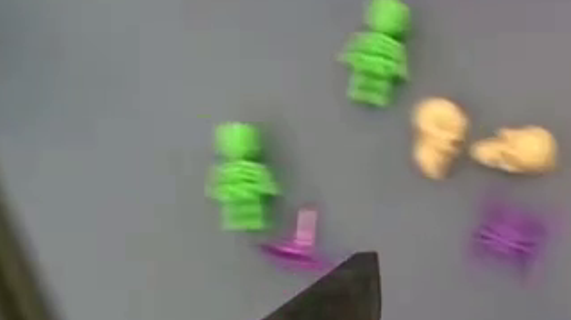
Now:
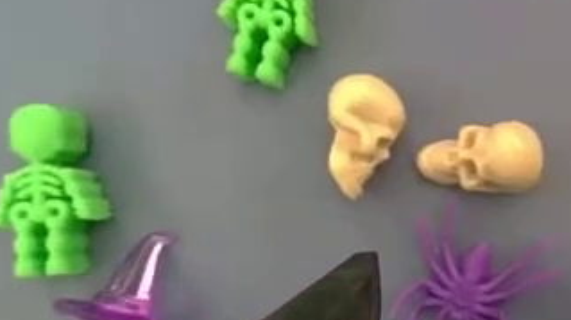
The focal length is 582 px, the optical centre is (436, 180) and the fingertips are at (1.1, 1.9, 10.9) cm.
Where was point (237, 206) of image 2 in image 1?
[361, 184]
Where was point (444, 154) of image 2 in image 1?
[488, 148]
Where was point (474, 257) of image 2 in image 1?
[512, 215]
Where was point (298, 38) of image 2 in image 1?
[397, 75]
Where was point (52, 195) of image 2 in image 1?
[244, 179]
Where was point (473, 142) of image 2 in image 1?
[507, 140]
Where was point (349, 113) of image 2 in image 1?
[432, 124]
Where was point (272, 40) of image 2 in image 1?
[379, 78]
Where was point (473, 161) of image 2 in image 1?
[508, 153]
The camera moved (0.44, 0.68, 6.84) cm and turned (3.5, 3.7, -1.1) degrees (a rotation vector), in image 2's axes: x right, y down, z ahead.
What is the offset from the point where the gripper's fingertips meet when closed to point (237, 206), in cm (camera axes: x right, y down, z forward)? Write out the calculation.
In image 1: (361, 184)
Lens distortion: small
Without the rotation = (361, 184) rotated by (-3.5, -3.7, 1.1) degrees = (322, 218)
Shift in x = 322 - 237 = 85 px
Pixels from centre = 322 - 436 = -114 px
Depth = (focal length * move right - pixels from centre * move ahead) / shift = (582 * 0.44 - (-114) * 6.84) / 85 = (256.08 - (-779.76)) / 85 = 1035.84 / 85 = 12.2 cm
Right of the camera = (x - centre x) * depth / focal length = (237 - 436) * 12.2 / 582 = -4.2 cm
Down from the camera = (y - centre y) * depth / focal length = (206 - 180) * 12.2 / 582 = 0.5 cm
Offset = (right, down, depth) - fingertips = (-4.2, 0.5, 12.2) - (1.1, 1.9, 10.9) = (-5.3, -1.4, 1.3) cm
If I closed now, would that point be between the fingertips? no
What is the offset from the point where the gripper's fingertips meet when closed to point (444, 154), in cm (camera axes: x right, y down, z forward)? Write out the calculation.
In image 1: (488, 148)
Lens distortion: small
Without the rotation = (488, 148) rotated by (-3.5, -3.7, 1.1) degrees = (450, 184)
Shift in y = 184 - 154 = 30 px
Pixels from centre = 184 - 180 = 4 px
Depth = (focal length * move down - pixels from centre * move ahead) / shift = (582 * 0.68 - 4 * 6.84) / 30 = (395.76 - 27.36) / 30 = 368.4 / 30 = 12.3 cm
Right of the camera = (x - centre x) * depth / focal length = (444 - 436) * 12.3 / 582 = 0.2 cm
Down from the camera = (y - centre y) * depth / focal length = (154 - 180) * 12.3 / 582 = -0.5 cm
Offset = (right, down, depth) - fingertips = (0.2, -0.5, 12.3) - (1.1, 1.9, 10.9) = (-0.9, -2.4, 1.4) cm
If I closed now, would that point be between the fingertips? no
